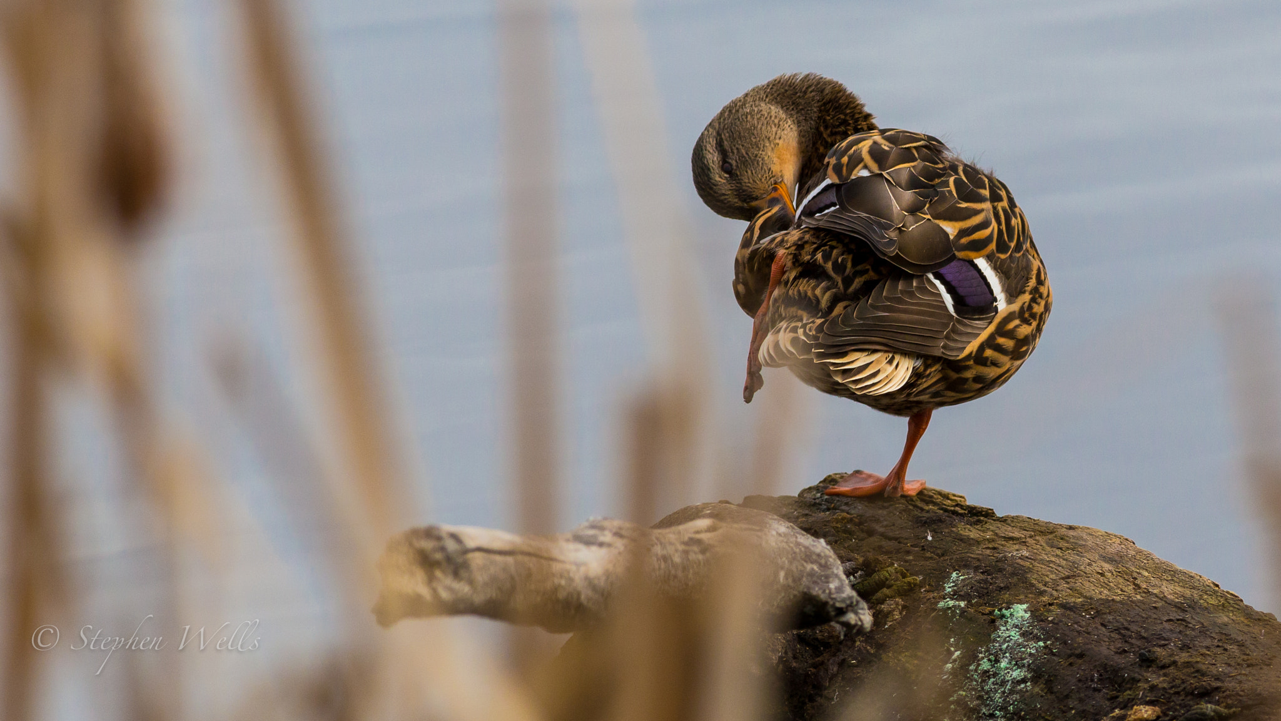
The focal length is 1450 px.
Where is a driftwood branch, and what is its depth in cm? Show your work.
Position in the image: (605, 564)
Edges: (382, 572), (839, 569)
Apparent size = √((839 - 382)² + (572 - 569)²) = 457 px
True size ≈ 29.0 cm
Depth = focal length · true size / apparent size = 1450 · 29.0 / 457 = 92.0 cm
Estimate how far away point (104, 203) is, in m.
0.650
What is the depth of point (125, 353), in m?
0.650
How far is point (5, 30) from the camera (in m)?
0.637
